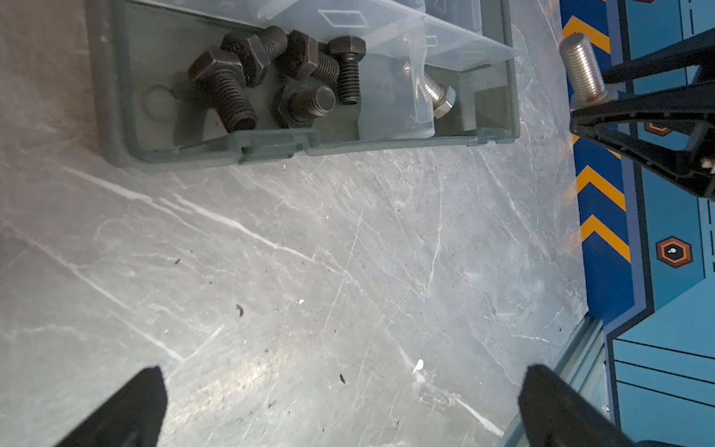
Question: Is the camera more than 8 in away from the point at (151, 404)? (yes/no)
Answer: No

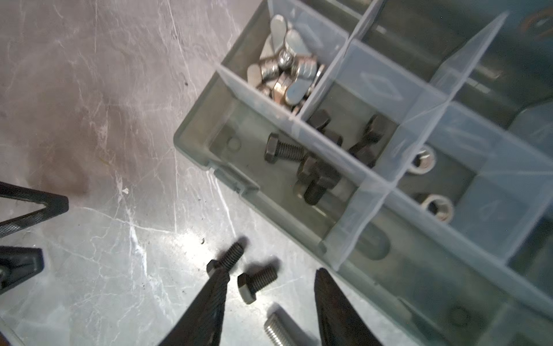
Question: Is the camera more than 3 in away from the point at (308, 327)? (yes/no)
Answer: Yes

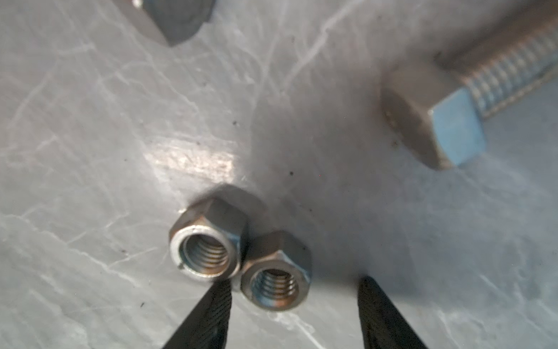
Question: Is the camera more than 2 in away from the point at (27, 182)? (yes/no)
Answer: Yes

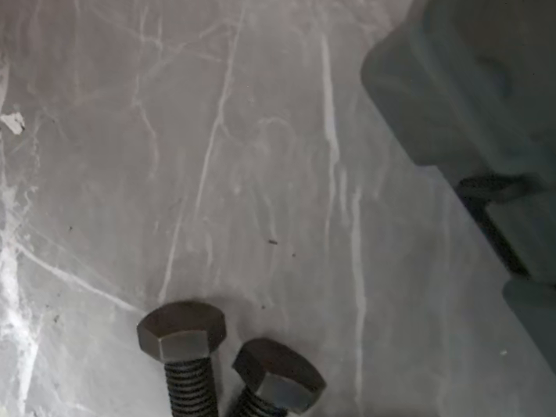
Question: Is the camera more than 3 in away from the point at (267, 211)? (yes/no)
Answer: Yes

